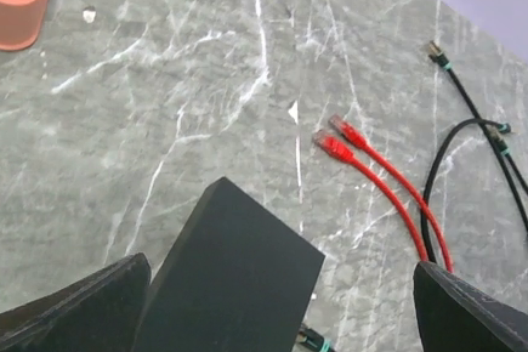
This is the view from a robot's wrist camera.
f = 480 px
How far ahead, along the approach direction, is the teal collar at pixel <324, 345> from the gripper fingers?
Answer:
The forward offset of the teal collar at pixel <324, 345> from the gripper's fingertips along the gripper's pointing direction is 65 mm.
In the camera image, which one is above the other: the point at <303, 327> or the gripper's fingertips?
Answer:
In the camera image, the gripper's fingertips are above the point at <303, 327>.
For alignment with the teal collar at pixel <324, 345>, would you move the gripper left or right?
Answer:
With the gripper as reference, the teal collar at pixel <324, 345> sits to the right.
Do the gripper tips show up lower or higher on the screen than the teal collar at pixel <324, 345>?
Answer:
In the picture, the gripper tips appear higher than the teal collar at pixel <324, 345>.
